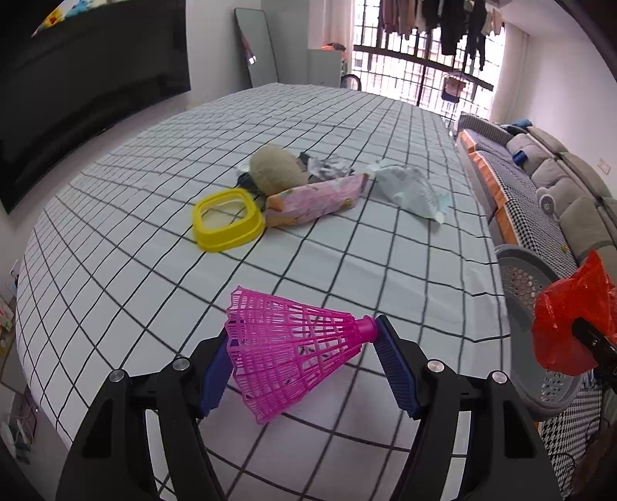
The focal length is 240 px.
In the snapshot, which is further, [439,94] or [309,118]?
[439,94]

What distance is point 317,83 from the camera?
1.881 metres

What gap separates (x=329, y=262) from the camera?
202 millimetres

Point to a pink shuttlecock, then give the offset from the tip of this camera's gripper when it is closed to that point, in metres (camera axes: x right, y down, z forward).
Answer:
(285, 351), offset (-0.009, 0.004, -0.038)

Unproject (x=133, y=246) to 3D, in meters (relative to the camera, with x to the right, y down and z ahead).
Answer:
(-0.192, -0.012, 0.207)

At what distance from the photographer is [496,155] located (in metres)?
1.406

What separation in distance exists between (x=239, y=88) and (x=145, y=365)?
7.663ft

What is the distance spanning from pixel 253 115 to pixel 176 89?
124.9 centimetres

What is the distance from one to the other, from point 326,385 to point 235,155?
0.345m

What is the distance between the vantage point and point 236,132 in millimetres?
418

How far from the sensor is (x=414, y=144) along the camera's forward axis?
0.418 m

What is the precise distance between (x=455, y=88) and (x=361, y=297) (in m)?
3.486

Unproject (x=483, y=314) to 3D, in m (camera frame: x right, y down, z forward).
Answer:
(0.154, 0.050, 0.162)

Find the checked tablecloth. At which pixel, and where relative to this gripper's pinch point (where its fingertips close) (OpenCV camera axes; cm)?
[386, 278], offset (6.6, -1.8, 6.3)

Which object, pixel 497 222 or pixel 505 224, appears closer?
pixel 505 224

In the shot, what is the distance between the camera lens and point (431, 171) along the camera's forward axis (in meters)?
0.336

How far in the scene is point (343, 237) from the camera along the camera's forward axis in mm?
223

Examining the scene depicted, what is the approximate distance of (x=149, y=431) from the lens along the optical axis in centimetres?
9.9
